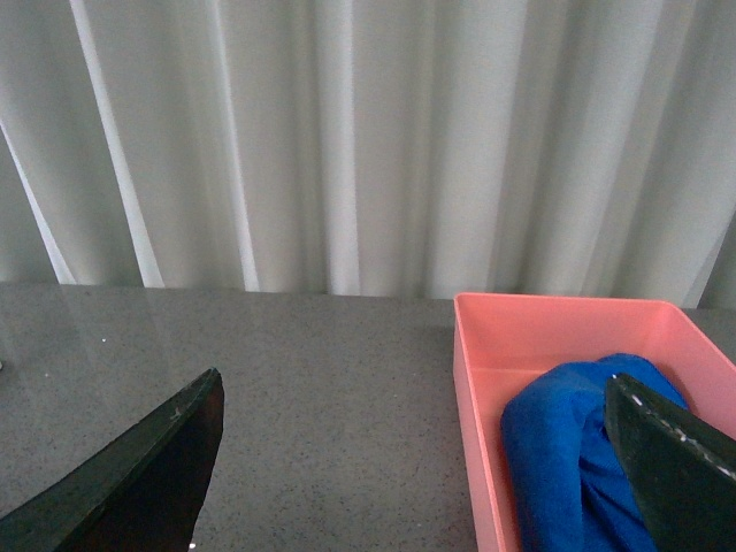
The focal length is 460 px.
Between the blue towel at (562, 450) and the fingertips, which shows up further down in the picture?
The blue towel at (562, 450).
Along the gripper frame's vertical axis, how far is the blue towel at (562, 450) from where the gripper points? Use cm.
Down: 22.2 cm.
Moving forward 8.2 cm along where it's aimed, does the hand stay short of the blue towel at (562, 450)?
Yes.
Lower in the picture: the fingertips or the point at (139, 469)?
The point at (139, 469).
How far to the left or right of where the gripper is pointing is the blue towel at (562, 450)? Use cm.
Right: 14.4 cm.
